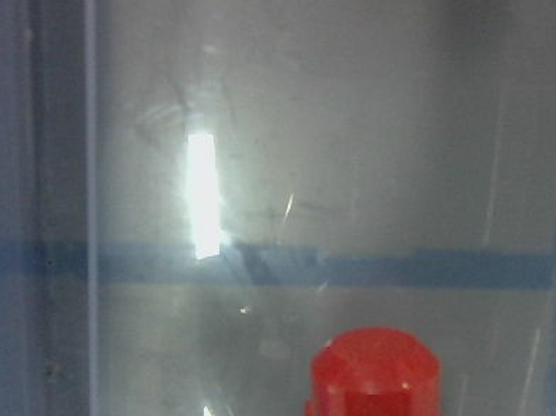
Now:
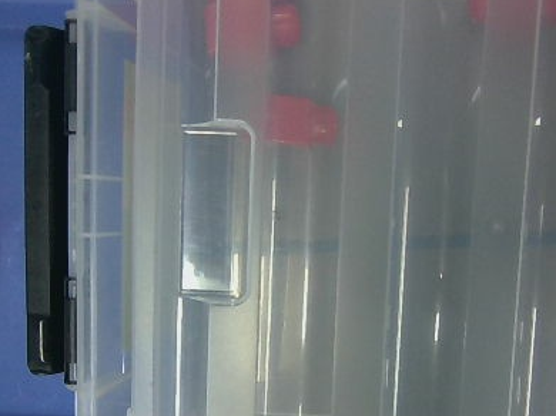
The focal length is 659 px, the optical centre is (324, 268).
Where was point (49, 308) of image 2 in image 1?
out of view
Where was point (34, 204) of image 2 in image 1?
out of view
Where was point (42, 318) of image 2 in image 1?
out of view
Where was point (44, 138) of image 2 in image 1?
out of view
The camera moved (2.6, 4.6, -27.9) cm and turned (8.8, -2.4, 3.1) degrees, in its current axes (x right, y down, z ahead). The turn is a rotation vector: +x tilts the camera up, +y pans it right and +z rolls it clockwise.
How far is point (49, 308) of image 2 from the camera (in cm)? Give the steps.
Match in image 1: out of view, so can't triangulate
Estimated depth: about 30.7 cm
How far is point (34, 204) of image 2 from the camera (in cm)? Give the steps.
Match in image 1: out of view, so can't triangulate
Estimated depth: about 31.0 cm
